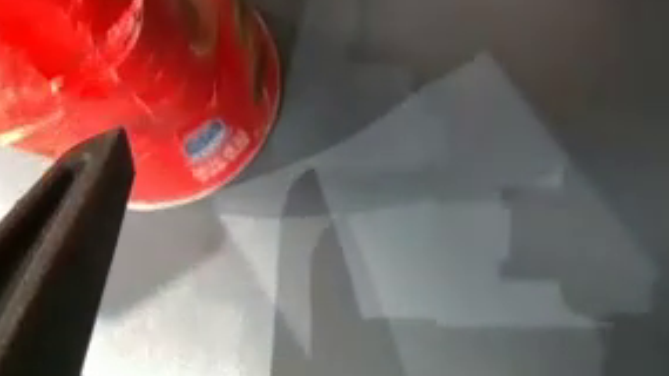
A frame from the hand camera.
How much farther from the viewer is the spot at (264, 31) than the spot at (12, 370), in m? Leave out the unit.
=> 0.141
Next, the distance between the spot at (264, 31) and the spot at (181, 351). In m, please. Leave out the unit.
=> 0.093
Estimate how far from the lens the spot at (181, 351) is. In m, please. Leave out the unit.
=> 0.212
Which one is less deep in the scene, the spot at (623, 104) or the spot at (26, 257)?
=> spot at (26, 257)
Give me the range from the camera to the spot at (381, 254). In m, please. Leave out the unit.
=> 0.216
